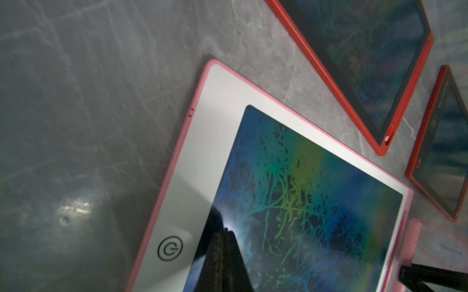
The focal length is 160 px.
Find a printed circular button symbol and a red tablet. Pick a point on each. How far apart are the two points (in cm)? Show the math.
Printed circular button symbol: at (169, 248), depth ≈ 8.4 cm
Red tablet: at (364, 43), depth ≈ 12.8 cm
Gap across the image ≈ 18.6 cm
Depth gap = 12.8 - 8.4 = 4.4 cm
Total distance = √(gap across the image² + depth gap²) = √(18.6² + 4.4²) = 19.1 cm
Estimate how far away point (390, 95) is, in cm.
15.0
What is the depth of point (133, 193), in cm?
7.7
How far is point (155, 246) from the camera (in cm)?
8.1
